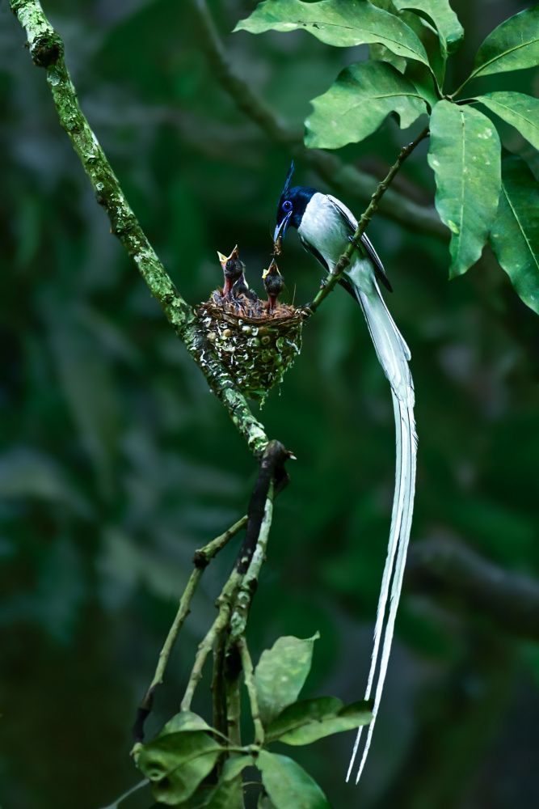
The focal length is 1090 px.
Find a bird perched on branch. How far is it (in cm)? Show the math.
Position in the image: (395, 357)
Edges: (293, 167), (356, 779)
Size in pixels = √((356 - 293)² + (779 - 167)²) = 615 px
True size ≈ 41.2 cm
Depth = focal length × true size / size in pixels = 1090 × 41.2 / 615 = 73.0 cm
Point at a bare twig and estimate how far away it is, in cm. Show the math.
Position in the image: (179, 620)
Edges: (134, 739), (246, 515)
Size in pixels = √((246 - 134)² + (739 - 515)²) = 250 px
True size ≈ 12.7 cm
Depth = focal length × true size / size in pixels = 1090 × 12.7 / 250 = 55.4 cm
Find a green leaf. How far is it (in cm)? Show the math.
Position in the image: (465, 179)
Edges: (461, 108), (470, 266)
Size in pixels = √((470 - 461)² + (266 - 108)²) = 158 px
True size ≈ 8.3 cm
Depth = focal length × true size / size in pixels = 1090 × 8.3 / 158 = 57.3 cm
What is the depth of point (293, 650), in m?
0.556
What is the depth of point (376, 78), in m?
0.594
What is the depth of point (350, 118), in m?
0.569
